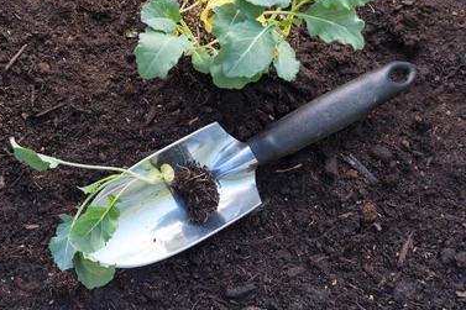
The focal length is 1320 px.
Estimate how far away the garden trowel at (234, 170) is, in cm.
105.6
